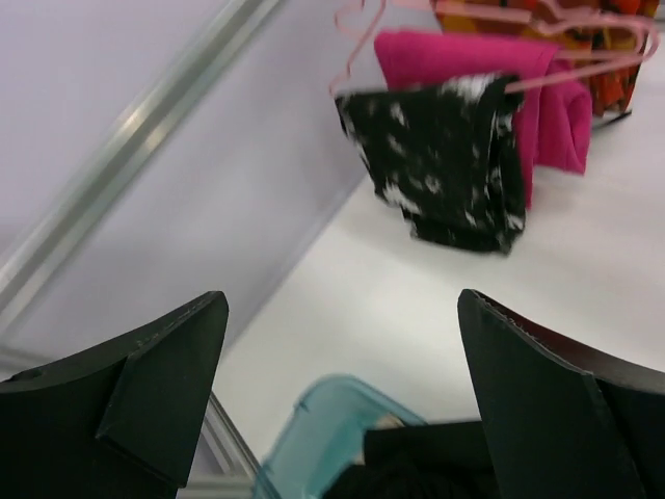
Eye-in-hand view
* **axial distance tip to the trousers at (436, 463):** 2.8 cm
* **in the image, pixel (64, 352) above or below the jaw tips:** below
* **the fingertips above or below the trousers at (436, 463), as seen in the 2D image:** above
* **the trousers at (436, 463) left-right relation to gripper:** right
